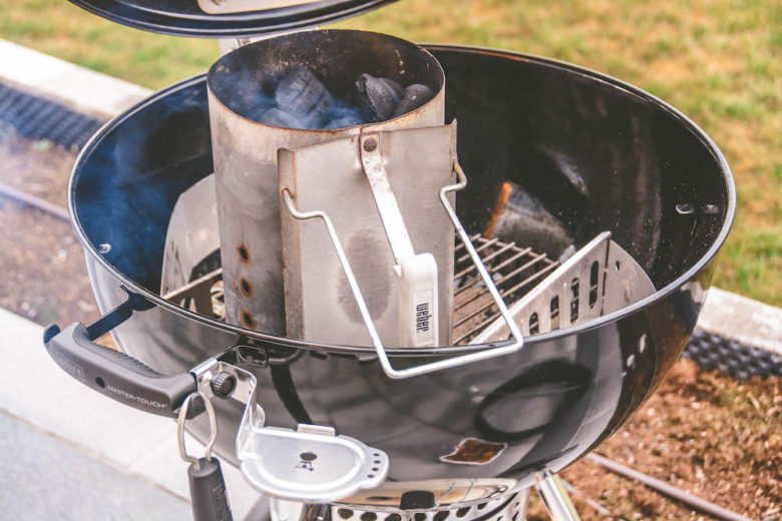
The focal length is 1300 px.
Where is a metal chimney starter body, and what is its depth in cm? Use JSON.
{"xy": [265, 141], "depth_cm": 104.3}
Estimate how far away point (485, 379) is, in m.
0.934
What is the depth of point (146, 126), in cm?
123.7
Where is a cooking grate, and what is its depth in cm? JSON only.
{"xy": [467, 285], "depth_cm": 127.6}
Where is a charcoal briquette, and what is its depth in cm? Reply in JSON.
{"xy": [304, 97], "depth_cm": 114.0}
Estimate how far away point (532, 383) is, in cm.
94.9
